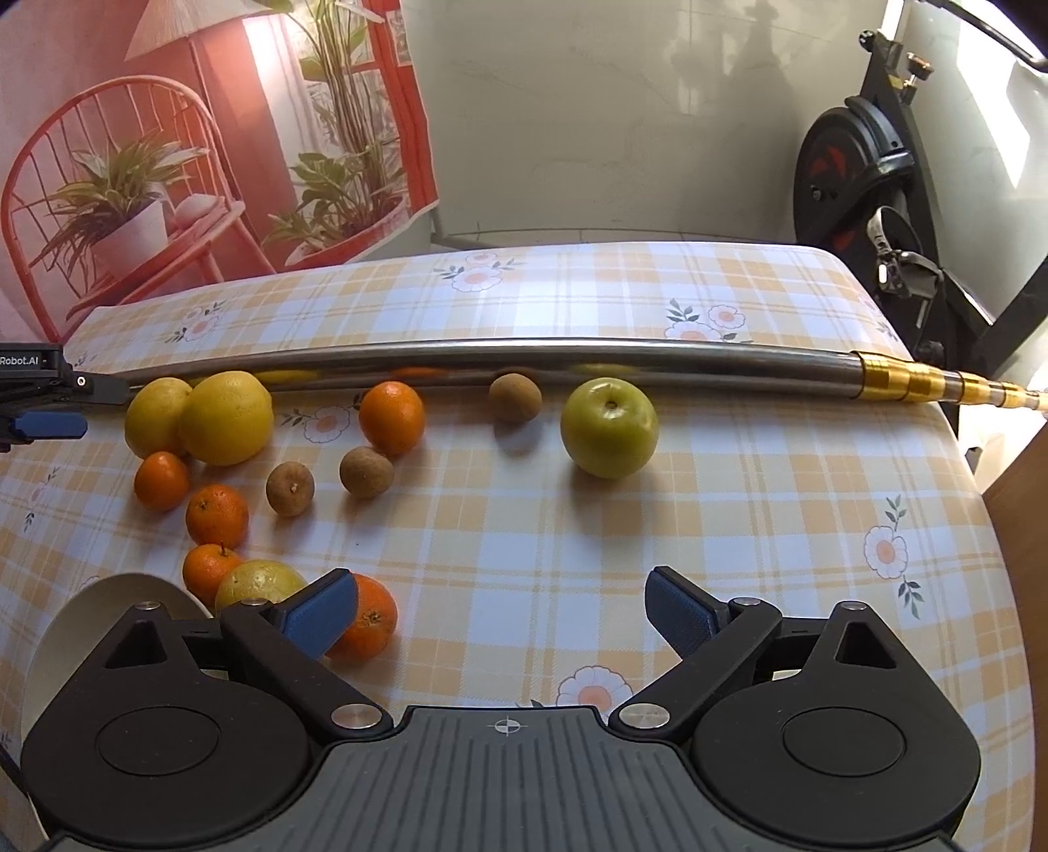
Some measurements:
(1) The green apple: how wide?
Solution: 0.046 metres.
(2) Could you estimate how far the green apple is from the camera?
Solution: 0.216 metres.
